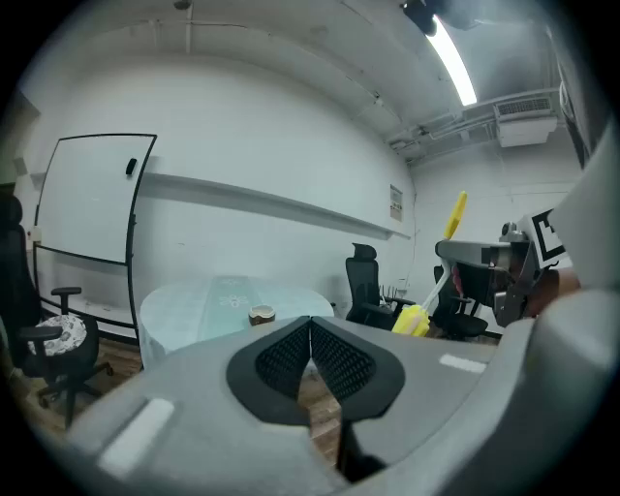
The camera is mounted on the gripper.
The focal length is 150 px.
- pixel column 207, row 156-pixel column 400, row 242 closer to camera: Pixel column 207, row 156.
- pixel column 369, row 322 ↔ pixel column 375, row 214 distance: 1.5 meters.
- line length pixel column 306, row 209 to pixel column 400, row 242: 2.1 meters.
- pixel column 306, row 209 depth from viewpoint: 1.7 meters.
